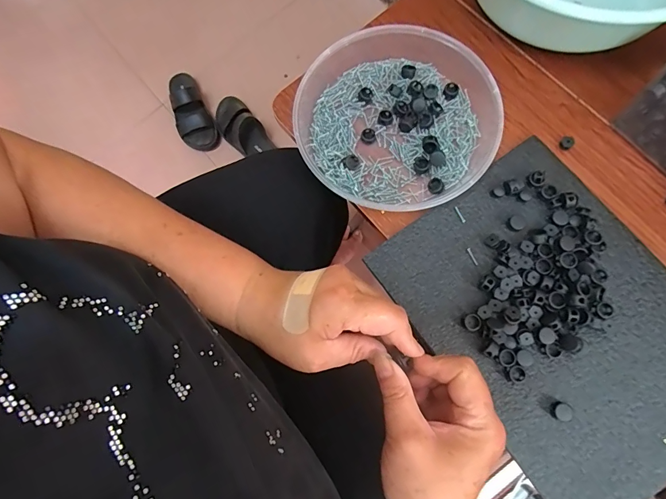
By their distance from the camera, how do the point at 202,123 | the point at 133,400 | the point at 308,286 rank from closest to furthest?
the point at 133,400
the point at 308,286
the point at 202,123

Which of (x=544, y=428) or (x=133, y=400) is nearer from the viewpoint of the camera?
(x=133, y=400)

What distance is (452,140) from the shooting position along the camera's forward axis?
462 mm

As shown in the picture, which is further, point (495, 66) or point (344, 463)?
point (495, 66)

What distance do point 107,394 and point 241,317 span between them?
0.337 feet

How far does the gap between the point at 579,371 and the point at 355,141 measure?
342 millimetres

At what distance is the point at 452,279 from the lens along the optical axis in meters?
0.419

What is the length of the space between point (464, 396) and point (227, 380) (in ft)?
0.489

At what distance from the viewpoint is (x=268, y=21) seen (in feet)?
4.189

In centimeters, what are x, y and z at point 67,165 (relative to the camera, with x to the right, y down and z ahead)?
(-20.3, -6.4, 28.1)

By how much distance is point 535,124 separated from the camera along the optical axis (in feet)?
1.559

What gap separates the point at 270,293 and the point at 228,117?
0.902 metres

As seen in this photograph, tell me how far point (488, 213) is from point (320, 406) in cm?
27.7

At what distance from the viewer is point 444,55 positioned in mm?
483

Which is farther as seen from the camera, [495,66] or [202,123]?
[202,123]

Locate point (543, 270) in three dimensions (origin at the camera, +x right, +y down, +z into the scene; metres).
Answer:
(0.219, 0.022, 0.411)

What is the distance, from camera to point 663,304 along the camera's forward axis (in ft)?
1.361

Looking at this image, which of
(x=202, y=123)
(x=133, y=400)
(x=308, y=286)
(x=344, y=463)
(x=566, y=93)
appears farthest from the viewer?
(x=202, y=123)

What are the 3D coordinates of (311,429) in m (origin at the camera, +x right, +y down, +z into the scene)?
(-0.022, 0.177, 0.376)

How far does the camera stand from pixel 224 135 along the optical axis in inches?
40.22

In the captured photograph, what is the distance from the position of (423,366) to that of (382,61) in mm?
390

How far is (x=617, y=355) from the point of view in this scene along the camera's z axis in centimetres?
40.1

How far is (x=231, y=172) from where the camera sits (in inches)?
19.14
